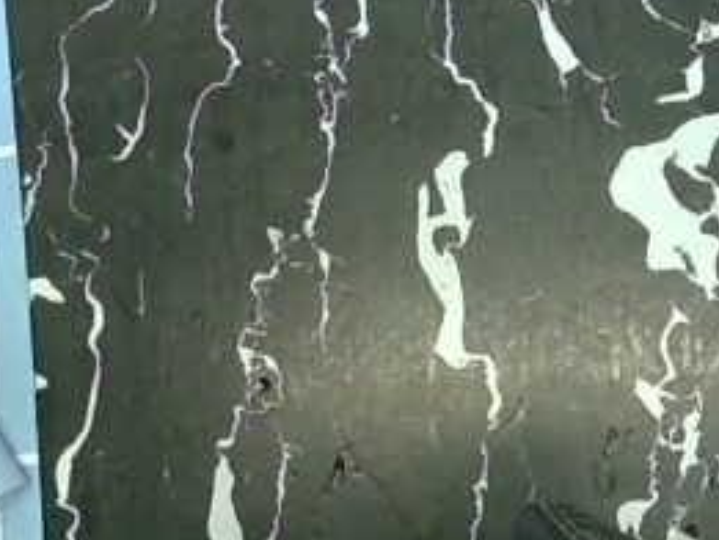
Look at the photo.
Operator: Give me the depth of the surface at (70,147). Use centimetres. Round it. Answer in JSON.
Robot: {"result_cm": 29}
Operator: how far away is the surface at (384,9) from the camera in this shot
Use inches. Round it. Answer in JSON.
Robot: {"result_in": 11}
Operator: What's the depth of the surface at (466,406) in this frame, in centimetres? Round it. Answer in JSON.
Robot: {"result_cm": 26}
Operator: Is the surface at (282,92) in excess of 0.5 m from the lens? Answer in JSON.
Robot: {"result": false}
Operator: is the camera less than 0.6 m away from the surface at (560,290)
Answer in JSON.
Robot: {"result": true}
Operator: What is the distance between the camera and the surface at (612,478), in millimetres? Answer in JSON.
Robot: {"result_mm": 256}
